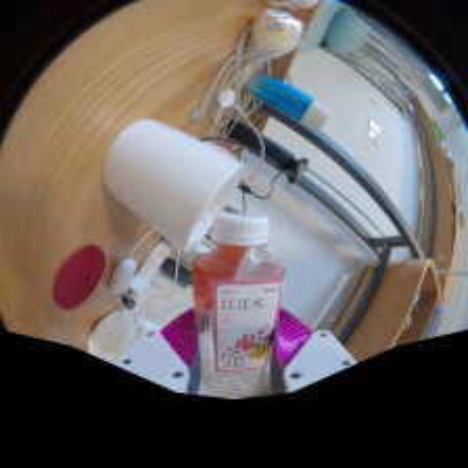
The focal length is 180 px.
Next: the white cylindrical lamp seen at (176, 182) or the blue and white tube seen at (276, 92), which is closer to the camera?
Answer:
The white cylindrical lamp.
